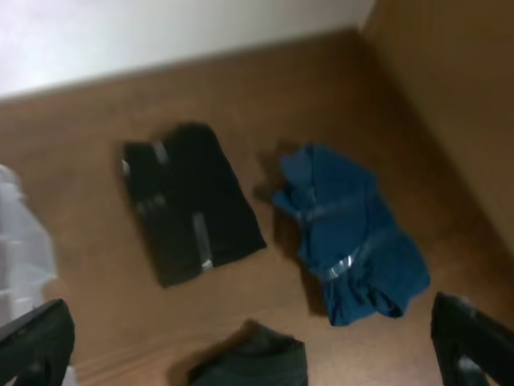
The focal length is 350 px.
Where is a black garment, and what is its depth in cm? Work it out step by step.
Pixel: (193, 208)
Endpoints: (168, 136), (213, 266)
Apparent size = sqrt((213 - 168)^2 + (266 - 136)^2) = 138 px
Actual size ≈ 17.1 cm
Distance from the camera = focal length * actual size / apparent size = 350 * 17.1 / 138 = 43.4 cm
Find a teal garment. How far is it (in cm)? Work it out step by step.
Pixel: (362, 256)
Endpoints: (308, 146), (388, 315)
Apparent size = sqrt((388 - 308)^2 + (315 - 146)^2) = 187 px
Actual size ≈ 23.0 cm
Distance from the camera = focal length * actual size / apparent size = 350 * 23.0 / 187 = 43.0 cm
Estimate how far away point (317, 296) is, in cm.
43.2
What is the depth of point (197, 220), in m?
0.41
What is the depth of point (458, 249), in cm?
47.9
